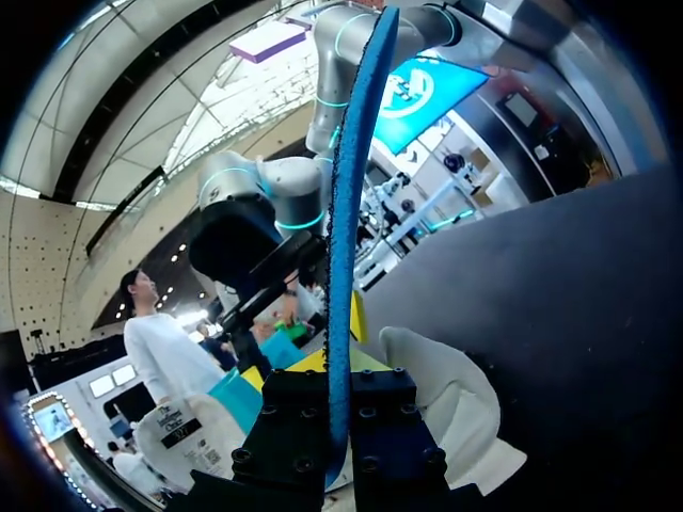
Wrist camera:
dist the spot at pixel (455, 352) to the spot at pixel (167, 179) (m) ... 7.228
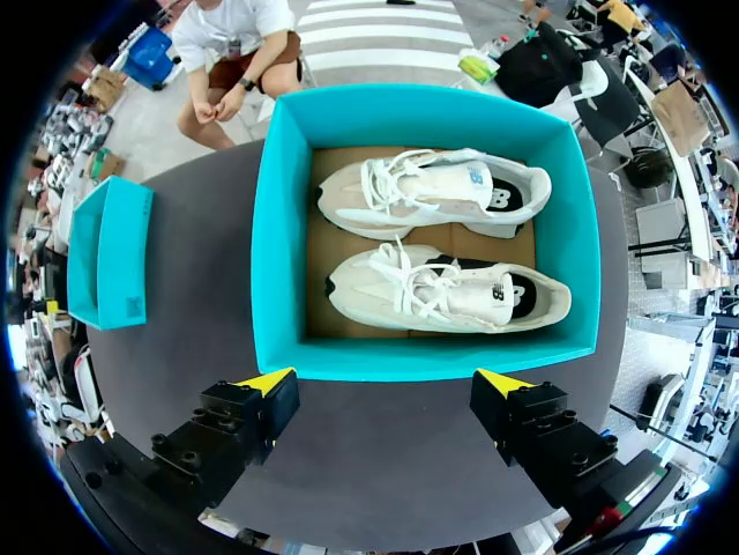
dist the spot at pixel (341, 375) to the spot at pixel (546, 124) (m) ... 0.382
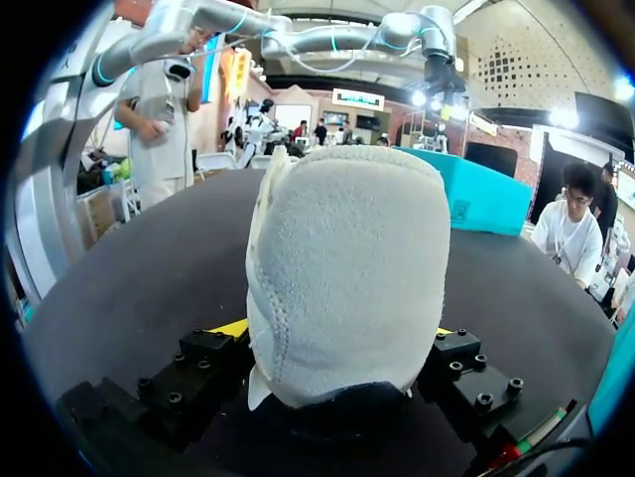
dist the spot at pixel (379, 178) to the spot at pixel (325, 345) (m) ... 0.049
